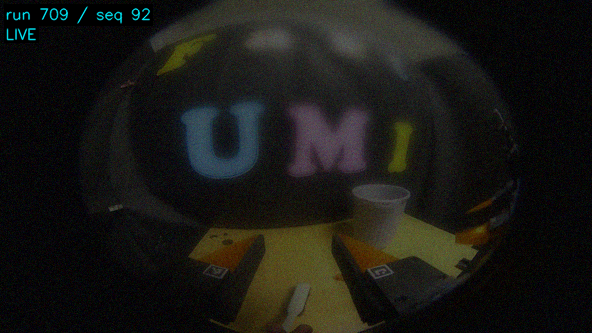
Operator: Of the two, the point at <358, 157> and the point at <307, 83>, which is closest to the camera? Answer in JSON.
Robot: {"answer": "point at <307, 83>"}
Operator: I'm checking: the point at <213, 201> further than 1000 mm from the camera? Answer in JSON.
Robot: {"answer": false}
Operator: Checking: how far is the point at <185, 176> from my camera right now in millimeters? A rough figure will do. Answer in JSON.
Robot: {"answer_mm": 455}
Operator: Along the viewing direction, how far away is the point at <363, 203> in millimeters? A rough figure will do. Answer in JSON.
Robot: {"answer_mm": 404}
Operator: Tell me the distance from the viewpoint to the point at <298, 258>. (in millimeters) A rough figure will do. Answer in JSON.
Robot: {"answer_mm": 425}
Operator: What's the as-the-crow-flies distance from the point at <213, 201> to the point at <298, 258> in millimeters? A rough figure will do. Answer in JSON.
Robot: {"answer_mm": 400}
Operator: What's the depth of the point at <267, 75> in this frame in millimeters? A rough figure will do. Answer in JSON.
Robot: {"answer_mm": 421}
